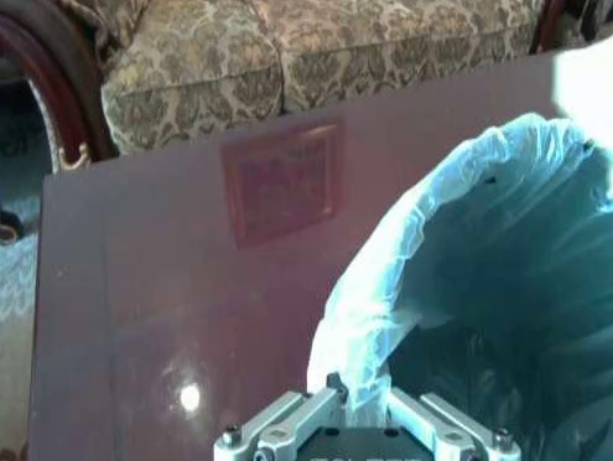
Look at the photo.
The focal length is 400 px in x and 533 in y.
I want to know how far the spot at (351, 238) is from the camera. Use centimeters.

The spot at (351, 238) sits about 69.8 centimeters away.

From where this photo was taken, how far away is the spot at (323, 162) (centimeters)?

Its depth is about 83.9 centimeters.

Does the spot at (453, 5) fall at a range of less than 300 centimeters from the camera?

Yes.

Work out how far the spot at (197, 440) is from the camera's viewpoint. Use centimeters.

Roughly 48.7 centimeters from the viewpoint.

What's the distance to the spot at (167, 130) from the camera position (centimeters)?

Close to 122.7 centimeters.

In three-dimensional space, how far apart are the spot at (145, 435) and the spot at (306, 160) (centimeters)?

It's about 50.2 centimeters.

